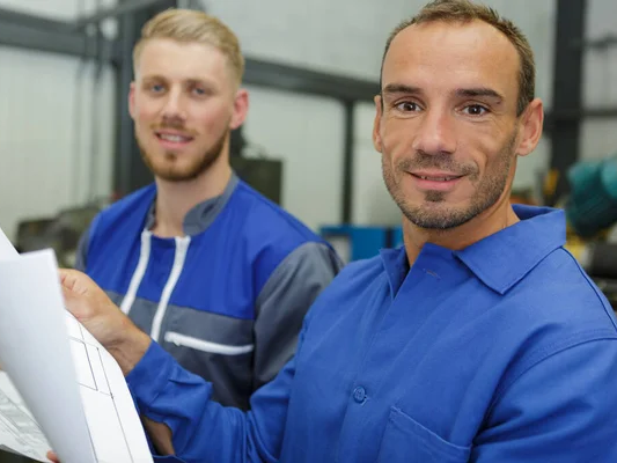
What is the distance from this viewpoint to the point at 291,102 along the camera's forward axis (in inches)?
179

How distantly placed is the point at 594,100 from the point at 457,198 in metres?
5.70

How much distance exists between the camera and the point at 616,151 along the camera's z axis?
18.2ft

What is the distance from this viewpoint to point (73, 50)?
3.61m

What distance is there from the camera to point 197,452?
2.94ft

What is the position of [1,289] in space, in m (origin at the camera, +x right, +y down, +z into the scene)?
(-0.23, 0.04, 0.49)

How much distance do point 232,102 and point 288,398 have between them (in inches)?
25.3

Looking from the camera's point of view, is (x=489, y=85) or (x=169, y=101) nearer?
(x=489, y=85)

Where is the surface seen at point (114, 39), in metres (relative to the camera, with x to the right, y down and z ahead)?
(-1.12, -1.11, 3.75)

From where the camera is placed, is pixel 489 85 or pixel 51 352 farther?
pixel 489 85

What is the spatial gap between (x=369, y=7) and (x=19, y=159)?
2887 mm

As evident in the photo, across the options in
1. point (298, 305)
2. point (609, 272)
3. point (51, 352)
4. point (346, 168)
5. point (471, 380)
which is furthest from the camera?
point (346, 168)

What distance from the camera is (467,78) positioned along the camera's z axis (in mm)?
757

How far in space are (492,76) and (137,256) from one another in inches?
32.3

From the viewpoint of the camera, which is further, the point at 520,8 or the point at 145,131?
the point at 520,8

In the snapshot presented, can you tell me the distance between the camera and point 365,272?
99cm

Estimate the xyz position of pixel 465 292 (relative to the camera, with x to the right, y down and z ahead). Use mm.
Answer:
(185, 71, 761)

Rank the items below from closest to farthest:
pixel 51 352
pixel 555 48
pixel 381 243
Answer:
1. pixel 51 352
2. pixel 381 243
3. pixel 555 48

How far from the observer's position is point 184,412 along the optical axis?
0.86 meters

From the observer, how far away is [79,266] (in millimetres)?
1449

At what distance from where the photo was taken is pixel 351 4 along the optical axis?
4.89 metres

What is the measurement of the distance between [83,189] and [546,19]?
4295 mm

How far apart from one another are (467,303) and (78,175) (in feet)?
10.9
